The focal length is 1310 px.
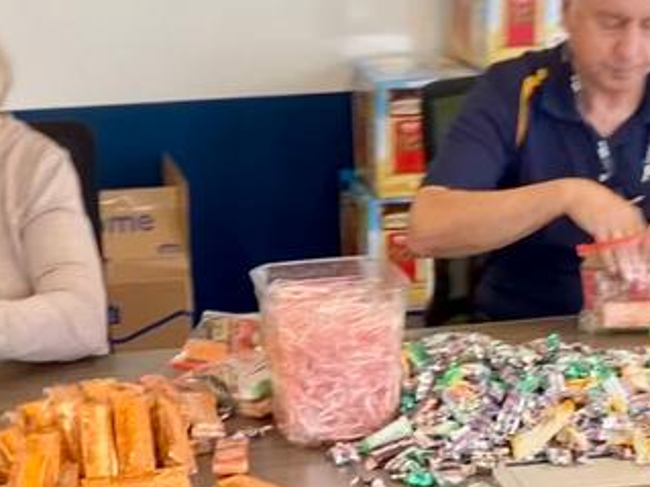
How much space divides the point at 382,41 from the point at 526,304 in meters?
1.52

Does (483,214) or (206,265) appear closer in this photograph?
(483,214)

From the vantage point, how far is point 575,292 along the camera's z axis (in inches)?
78.4

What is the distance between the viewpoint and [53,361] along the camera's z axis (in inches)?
67.4

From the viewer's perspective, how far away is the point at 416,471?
1.34m

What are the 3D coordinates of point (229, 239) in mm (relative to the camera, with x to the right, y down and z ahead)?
(-259, -11, 3536)

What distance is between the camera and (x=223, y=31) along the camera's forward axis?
132 inches

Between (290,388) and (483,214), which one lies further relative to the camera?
(483,214)

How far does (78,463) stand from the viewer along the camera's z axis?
1349 mm

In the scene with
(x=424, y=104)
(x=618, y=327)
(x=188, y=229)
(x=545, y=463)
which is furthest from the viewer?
(x=188, y=229)

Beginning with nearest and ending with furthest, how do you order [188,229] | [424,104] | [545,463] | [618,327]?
[545,463], [618,327], [424,104], [188,229]

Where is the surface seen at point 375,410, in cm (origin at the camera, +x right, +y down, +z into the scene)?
(6, 18, 144)

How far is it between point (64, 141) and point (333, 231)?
5.32 feet

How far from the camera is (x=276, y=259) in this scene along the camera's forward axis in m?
3.60

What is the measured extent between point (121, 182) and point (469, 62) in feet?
3.09

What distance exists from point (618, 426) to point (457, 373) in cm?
19

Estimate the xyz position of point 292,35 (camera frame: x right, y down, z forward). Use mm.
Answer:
(-84, -529, 3375)

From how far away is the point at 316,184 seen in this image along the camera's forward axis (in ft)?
11.6

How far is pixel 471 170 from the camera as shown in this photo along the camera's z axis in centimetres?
197

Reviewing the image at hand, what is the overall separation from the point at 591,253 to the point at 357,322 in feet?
1.50

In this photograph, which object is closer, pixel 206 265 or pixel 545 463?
pixel 545 463

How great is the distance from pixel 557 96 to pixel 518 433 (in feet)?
2.44

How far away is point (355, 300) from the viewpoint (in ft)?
4.68
